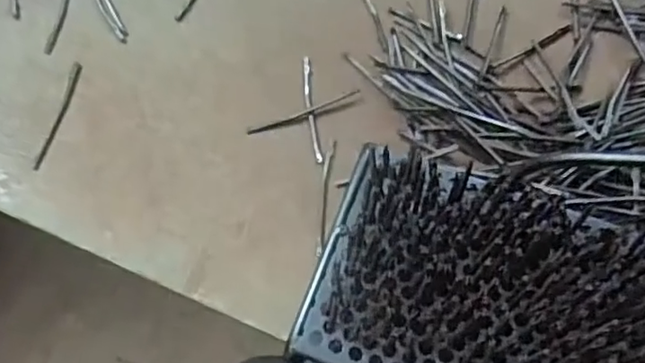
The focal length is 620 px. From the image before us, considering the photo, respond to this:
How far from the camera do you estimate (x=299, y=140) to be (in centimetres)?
48.3

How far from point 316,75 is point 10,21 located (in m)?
0.26

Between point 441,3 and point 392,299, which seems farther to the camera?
point 441,3

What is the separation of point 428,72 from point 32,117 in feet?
1.05

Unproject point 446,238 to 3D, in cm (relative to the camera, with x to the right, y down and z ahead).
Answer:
(7.5, 3.4, 37.2)

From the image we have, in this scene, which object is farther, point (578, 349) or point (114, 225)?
point (114, 225)

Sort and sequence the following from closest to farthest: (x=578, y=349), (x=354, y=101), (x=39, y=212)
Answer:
1. (x=578, y=349)
2. (x=39, y=212)
3. (x=354, y=101)

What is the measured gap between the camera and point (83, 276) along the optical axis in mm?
926

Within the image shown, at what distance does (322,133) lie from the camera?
1.594ft

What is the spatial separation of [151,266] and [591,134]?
1.123 feet

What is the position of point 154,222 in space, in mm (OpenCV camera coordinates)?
(-124, 30, 457)

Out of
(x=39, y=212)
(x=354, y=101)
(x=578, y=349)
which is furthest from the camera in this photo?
(x=354, y=101)

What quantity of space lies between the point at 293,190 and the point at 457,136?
5.27 inches

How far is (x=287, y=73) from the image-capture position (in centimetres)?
50.8

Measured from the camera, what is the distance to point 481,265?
0.37 m

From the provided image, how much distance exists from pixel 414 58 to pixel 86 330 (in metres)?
0.67

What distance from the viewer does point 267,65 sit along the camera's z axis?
1.676 ft

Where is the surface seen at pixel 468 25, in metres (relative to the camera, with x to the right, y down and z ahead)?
(0.126, -0.134, 0.531)

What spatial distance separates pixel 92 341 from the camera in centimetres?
91.8

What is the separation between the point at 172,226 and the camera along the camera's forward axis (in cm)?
45.7

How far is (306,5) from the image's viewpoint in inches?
20.97

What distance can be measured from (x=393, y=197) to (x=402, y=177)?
0.045 feet

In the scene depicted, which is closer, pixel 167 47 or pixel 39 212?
pixel 39 212
